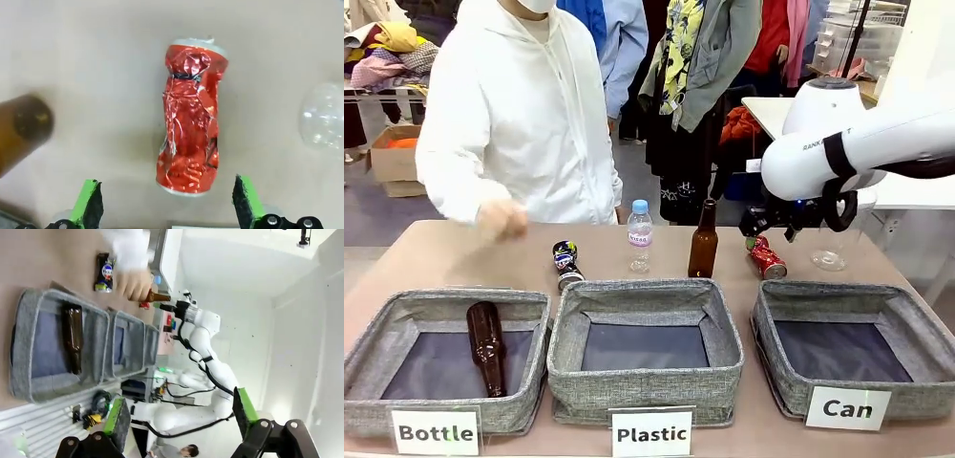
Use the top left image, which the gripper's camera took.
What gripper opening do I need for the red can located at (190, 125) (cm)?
4.3 cm.
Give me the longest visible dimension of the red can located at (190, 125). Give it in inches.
4.8 in.
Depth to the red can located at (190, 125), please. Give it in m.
0.191 m.
